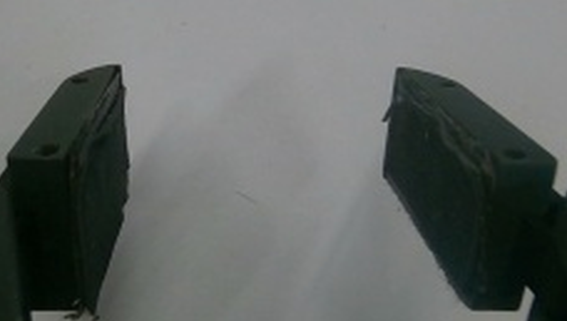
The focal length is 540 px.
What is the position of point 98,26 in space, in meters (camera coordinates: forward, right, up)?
(0.134, -0.048, 0.035)

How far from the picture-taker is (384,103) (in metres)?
0.149

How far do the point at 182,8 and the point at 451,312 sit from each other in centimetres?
10.2

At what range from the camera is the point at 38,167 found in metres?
0.069

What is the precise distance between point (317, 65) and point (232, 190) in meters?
0.043

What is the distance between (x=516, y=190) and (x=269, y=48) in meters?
0.084

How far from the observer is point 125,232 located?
0.121 m

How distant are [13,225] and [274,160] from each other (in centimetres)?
7.8

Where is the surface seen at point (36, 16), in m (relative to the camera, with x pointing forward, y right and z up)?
(0.131, -0.064, 0.037)

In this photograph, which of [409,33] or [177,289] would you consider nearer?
[177,289]

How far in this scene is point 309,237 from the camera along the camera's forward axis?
13.2 centimetres

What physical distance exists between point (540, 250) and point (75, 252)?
0.213 ft

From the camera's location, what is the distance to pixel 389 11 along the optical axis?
0.524 feet

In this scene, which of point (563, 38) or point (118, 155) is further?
point (563, 38)

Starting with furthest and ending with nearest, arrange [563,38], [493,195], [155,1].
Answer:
[563,38] → [155,1] → [493,195]

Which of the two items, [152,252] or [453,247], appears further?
[152,252]

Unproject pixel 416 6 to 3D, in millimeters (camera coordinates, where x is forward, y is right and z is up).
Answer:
(162, 39, 46)

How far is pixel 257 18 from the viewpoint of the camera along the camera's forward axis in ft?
0.483

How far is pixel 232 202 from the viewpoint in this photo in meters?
0.130

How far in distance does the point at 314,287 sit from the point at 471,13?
9.7 cm

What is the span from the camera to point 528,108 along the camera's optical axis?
161 millimetres

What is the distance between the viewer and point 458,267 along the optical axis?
88 millimetres

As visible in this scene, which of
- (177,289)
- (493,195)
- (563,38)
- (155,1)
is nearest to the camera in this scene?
(493,195)
